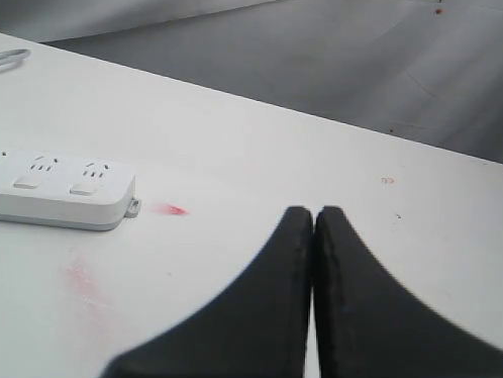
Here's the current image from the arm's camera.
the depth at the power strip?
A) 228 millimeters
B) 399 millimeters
B
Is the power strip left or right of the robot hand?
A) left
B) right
A
